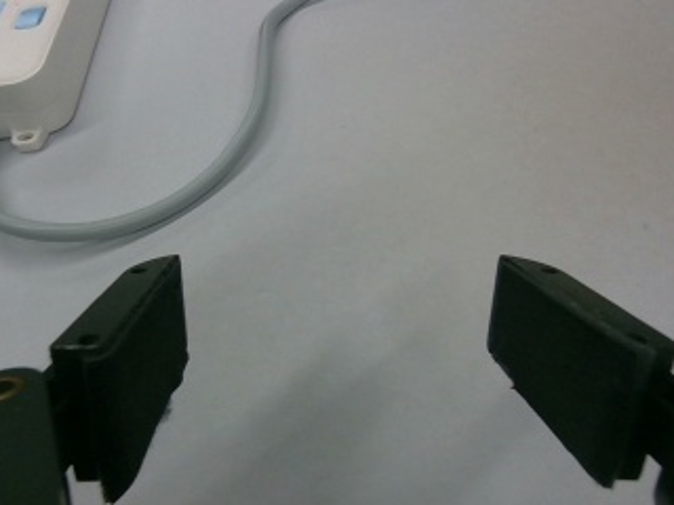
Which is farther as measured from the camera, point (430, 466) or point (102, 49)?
point (102, 49)

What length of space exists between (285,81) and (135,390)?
0.183 meters

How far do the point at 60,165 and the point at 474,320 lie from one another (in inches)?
7.10

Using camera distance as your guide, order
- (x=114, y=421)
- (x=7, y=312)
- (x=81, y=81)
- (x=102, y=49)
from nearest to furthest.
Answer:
(x=114, y=421), (x=7, y=312), (x=81, y=81), (x=102, y=49)

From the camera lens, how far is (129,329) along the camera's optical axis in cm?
7.0

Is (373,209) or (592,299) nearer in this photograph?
(592,299)

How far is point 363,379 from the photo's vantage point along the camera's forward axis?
141 millimetres

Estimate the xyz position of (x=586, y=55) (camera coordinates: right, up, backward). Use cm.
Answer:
(12.2, 9.7, -23.3)

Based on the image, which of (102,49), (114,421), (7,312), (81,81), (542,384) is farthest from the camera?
(102,49)

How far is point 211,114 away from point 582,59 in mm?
181

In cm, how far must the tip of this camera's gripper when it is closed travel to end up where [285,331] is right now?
4.4

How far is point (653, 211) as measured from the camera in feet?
0.588

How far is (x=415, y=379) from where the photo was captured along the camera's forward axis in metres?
0.141

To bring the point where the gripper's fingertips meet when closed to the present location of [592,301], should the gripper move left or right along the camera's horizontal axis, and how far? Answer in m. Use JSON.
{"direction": "right", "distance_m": 0.042}

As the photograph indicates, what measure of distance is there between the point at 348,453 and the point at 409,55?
0.189 metres

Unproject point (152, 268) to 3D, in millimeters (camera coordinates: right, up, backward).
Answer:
(-37, -3, -88)

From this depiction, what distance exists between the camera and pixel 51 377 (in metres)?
0.064

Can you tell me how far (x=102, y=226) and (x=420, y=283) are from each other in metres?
0.117

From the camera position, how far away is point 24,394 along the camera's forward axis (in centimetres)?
5.9

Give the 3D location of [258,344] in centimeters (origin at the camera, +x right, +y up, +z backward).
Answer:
(-2.6, -3.0, -14.7)

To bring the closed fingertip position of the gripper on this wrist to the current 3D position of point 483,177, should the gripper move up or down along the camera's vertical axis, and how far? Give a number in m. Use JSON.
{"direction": "up", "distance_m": 0.037}

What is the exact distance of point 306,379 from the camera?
141 millimetres

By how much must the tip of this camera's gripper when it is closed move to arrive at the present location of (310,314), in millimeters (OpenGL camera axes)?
(-10, -13, -39)

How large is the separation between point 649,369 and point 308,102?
0.585 ft

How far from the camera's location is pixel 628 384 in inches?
2.70

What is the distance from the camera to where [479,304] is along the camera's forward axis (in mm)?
156

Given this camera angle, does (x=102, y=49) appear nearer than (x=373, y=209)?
No
